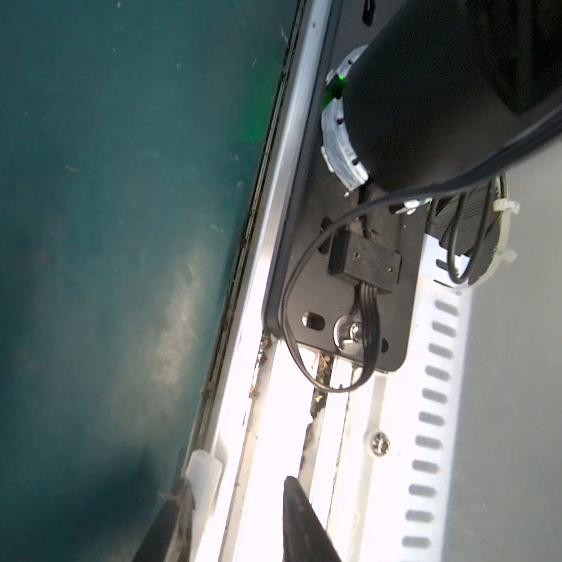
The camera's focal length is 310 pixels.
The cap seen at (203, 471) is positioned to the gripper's left.
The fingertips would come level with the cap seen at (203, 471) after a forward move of 1.1 centimetres.
